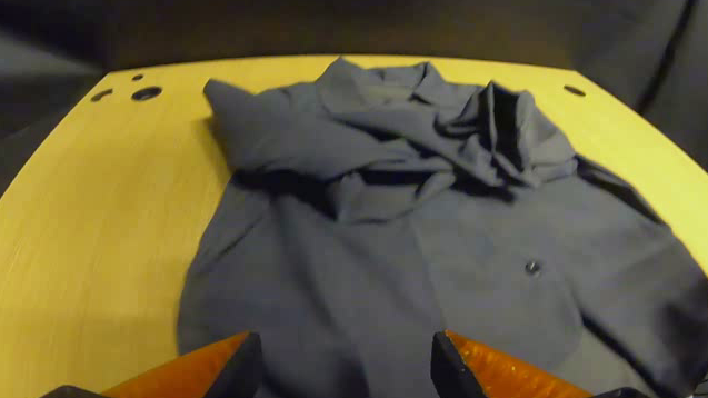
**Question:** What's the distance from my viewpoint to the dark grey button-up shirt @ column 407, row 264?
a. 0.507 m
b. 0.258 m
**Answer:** b.

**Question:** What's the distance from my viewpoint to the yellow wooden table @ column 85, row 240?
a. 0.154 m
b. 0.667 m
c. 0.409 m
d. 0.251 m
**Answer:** d.

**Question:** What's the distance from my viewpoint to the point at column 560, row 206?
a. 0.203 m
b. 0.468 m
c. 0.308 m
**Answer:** c.

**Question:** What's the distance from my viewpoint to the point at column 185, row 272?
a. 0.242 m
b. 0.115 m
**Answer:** a.

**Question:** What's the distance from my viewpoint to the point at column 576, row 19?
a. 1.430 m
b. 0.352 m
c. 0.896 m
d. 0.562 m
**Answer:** d.

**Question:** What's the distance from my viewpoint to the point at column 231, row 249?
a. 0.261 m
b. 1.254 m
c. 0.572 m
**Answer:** a.

